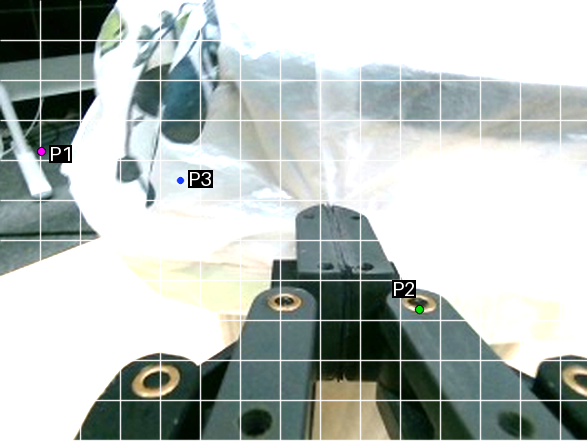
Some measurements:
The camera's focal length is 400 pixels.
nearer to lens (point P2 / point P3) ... point P2
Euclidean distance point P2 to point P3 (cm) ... 8.4
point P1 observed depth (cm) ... 177.7
